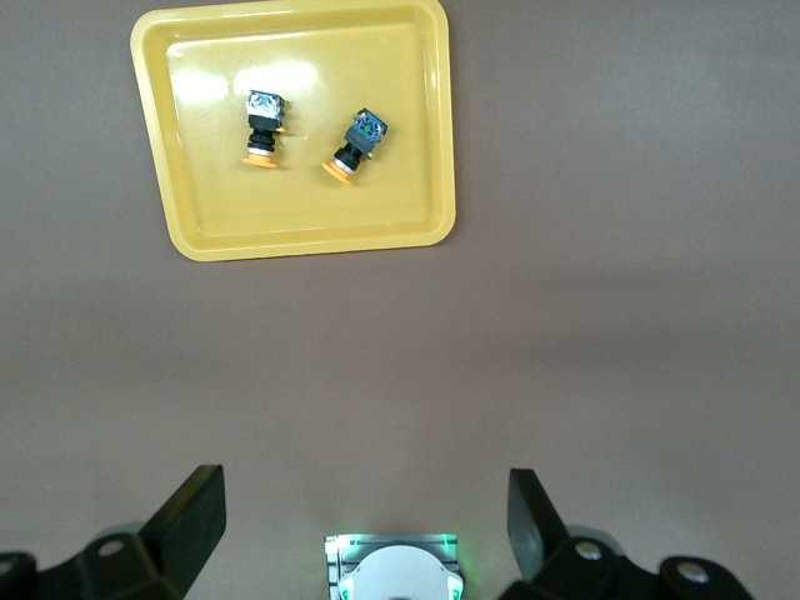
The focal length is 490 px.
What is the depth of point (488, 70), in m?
0.537
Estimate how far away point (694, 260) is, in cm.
59.7
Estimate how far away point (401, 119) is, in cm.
55.2
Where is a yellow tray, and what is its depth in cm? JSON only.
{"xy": [400, 150], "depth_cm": 56.2}
